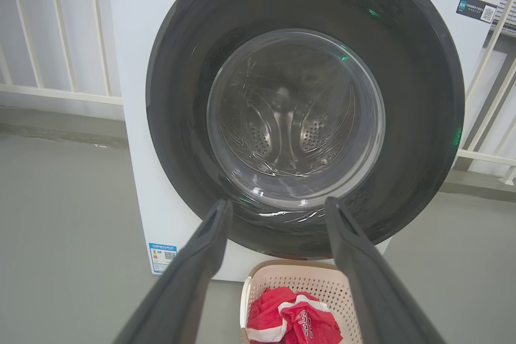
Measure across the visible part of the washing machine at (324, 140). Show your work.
True span: about 59.3 cm
Opposite edges: (128, 140), (458, 140)
Span in pixels = 458 - 128 = 330 px
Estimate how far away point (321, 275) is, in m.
0.58
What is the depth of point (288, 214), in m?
0.53
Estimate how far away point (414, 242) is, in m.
1.02
